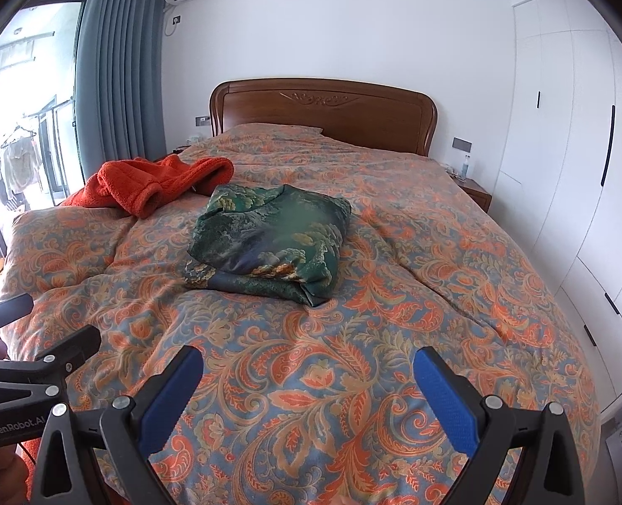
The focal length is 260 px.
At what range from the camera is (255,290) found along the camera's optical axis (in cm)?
42.1

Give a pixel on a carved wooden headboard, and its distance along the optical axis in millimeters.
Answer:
(325, 107), 1841 millimeters

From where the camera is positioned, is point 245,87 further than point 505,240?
Yes

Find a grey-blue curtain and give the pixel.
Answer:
(115,78)

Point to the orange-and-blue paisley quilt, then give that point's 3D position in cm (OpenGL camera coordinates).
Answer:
(396, 317), at (14.3, -10.6, -40.3)

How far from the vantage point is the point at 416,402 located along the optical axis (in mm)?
272

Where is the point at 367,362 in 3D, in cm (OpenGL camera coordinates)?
(7.8, -15.0, -32.4)

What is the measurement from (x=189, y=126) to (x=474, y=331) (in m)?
2.75

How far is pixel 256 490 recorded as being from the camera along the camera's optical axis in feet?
0.58

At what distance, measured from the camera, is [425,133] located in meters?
1.85

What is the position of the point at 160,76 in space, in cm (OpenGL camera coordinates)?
(-152.5, 185.8, -185.5)

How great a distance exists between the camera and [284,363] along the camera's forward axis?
0.32 m

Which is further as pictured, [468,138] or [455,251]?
[468,138]

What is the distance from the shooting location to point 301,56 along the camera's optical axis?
1.73 m

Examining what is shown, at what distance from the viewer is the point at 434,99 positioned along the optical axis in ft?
5.82

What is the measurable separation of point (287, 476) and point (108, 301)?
0.42m

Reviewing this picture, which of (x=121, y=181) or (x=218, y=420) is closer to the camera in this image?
(x=218, y=420)

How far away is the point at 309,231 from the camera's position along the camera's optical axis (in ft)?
1.36

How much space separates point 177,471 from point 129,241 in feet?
1.76

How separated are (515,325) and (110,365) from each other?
72.5 centimetres
